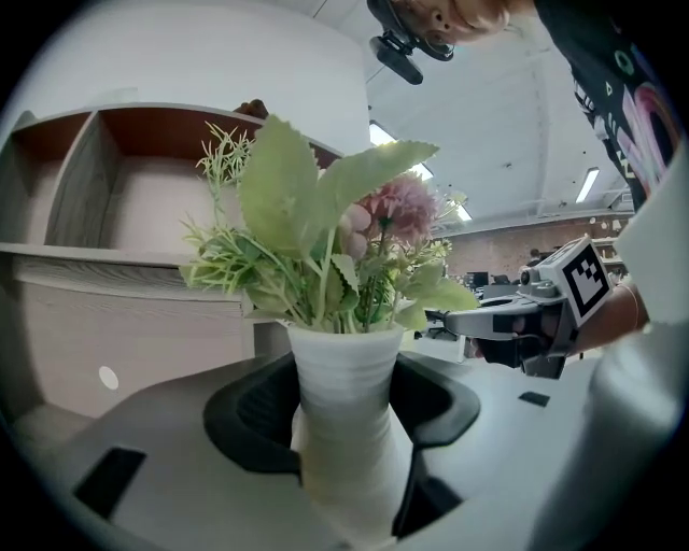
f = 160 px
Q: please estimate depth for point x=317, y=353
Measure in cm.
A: 7.5 cm
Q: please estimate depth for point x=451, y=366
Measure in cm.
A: 7.3 cm
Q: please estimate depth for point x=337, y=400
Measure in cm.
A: 7.7 cm
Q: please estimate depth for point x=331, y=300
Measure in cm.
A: 8.8 cm
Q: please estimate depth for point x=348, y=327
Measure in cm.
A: 9.0 cm
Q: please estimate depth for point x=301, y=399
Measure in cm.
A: 9.1 cm
